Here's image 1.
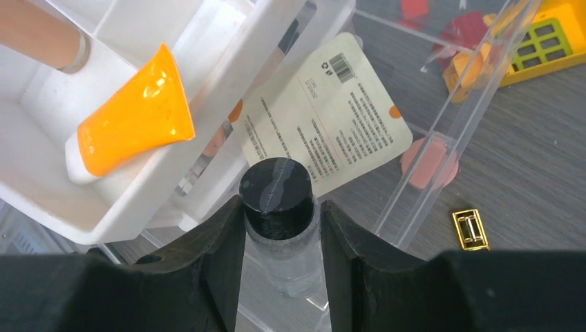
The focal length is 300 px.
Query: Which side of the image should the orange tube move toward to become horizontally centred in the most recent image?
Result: Right.
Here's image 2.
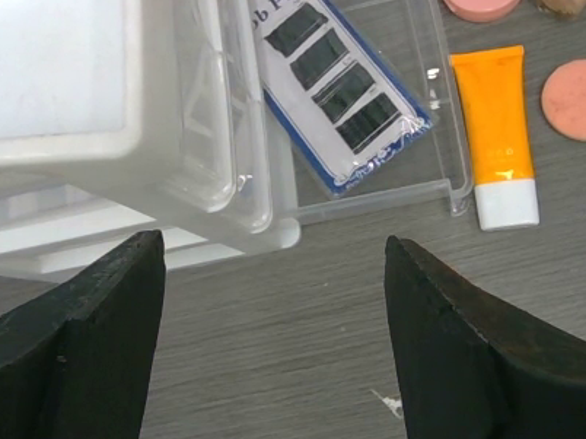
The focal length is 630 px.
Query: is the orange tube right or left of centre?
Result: Right.
